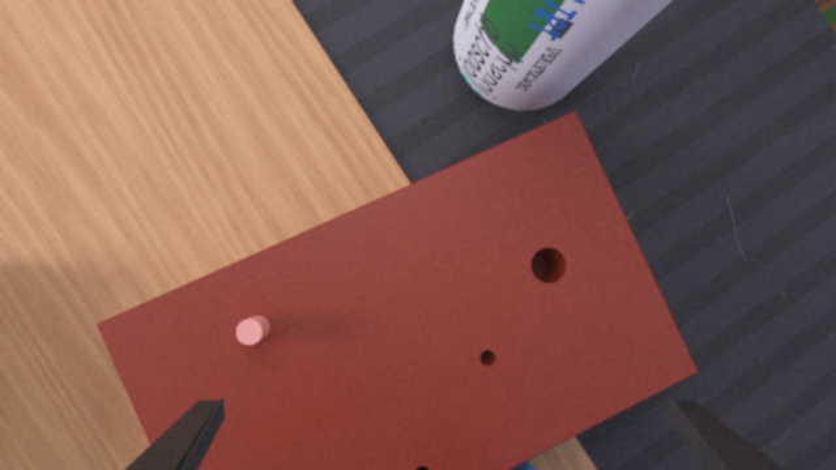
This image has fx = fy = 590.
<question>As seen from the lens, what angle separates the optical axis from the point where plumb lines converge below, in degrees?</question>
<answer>7</answer>
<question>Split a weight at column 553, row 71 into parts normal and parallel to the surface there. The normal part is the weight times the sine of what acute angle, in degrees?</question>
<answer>0</answer>
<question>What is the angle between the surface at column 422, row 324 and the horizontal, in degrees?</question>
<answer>0</answer>
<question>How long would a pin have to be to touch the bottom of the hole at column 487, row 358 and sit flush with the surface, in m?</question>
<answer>0.01</answer>
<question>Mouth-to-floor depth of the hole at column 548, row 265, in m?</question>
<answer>0.02</answer>
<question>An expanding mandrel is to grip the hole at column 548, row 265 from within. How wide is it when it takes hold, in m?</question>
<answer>0.01</answer>
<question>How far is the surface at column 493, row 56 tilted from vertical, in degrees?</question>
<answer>0</answer>
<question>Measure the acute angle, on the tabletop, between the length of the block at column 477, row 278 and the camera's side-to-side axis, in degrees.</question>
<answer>25</answer>
